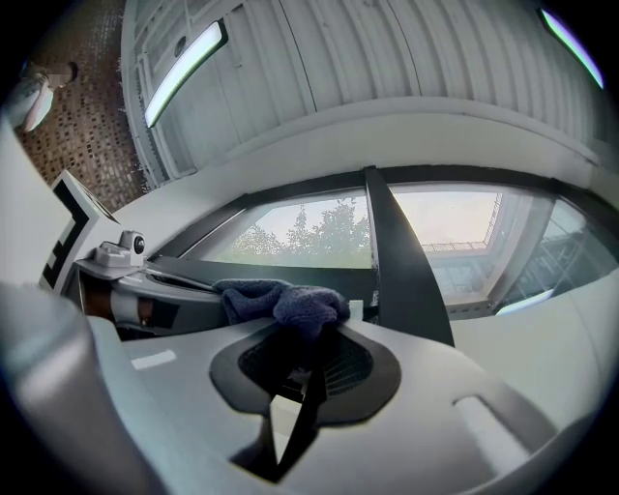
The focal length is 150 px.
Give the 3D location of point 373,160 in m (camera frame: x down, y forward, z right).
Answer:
(-0.472, 0.718, 0.352)

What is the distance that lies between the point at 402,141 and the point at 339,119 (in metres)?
0.360

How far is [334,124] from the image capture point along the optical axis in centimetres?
66.7

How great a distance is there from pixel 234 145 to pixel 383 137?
1.290 m

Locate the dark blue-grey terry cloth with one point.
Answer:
(289,304)

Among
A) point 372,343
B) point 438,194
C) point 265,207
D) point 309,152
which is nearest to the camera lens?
point 372,343

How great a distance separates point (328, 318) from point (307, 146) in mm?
936

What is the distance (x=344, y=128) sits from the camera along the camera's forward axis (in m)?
0.666

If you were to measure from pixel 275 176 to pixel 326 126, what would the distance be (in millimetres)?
464

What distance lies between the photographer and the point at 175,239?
62.1 centimetres

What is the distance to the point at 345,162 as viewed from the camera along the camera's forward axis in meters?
0.774

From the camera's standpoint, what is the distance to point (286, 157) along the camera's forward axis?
0.848m

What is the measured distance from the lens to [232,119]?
1000 millimetres

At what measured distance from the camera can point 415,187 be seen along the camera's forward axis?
67.0 cm

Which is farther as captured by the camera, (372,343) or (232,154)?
(232,154)

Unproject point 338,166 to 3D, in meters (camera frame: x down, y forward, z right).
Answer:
(-0.459, 0.799, 0.166)

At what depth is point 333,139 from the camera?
719 millimetres

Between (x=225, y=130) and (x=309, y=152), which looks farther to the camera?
(x=225, y=130)
